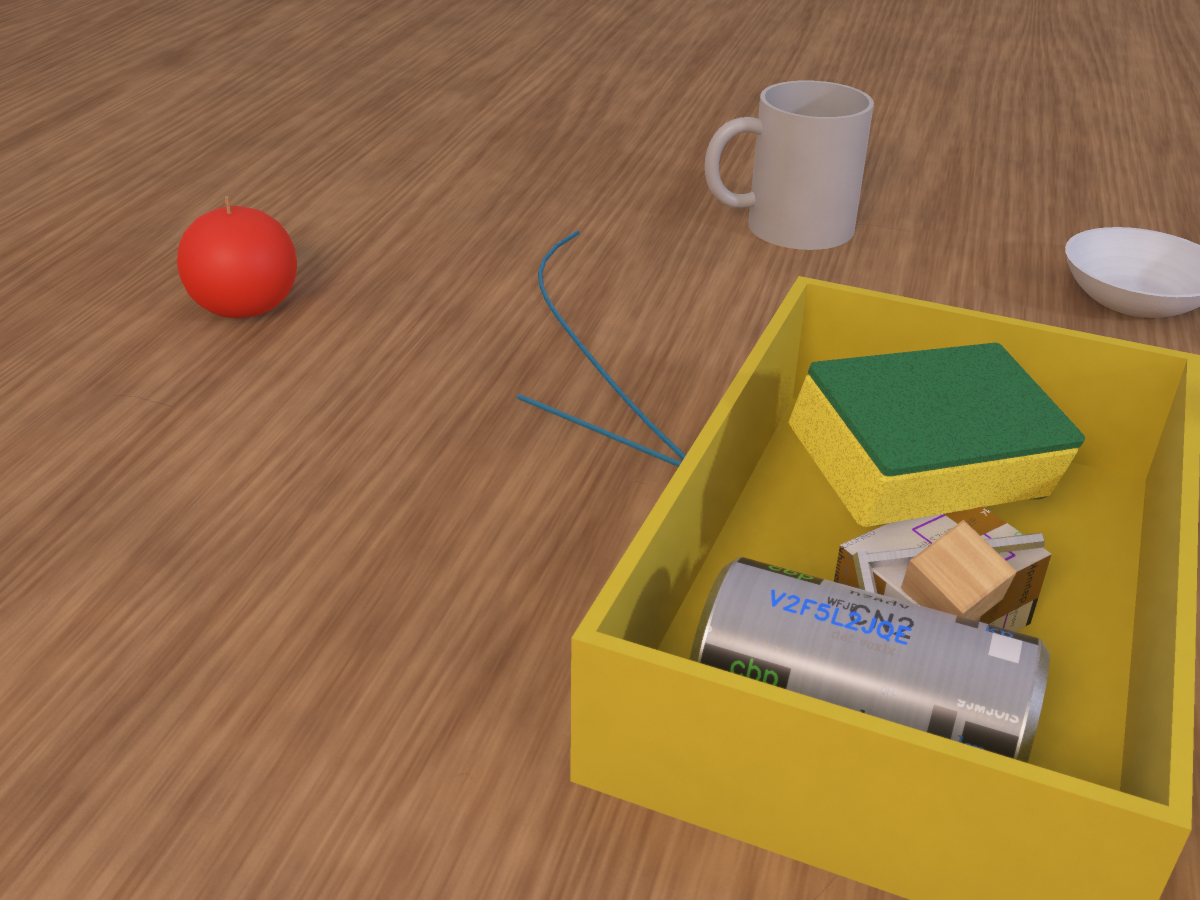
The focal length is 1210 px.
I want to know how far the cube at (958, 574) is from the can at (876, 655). 5.6 cm
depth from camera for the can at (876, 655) 42.9 cm
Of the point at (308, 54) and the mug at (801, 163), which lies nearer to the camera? the mug at (801, 163)
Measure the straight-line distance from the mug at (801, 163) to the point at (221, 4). 79.6 cm
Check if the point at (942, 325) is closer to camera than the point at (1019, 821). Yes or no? no
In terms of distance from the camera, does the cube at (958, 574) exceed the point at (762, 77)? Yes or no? no
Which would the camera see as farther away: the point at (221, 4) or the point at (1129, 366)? the point at (221, 4)
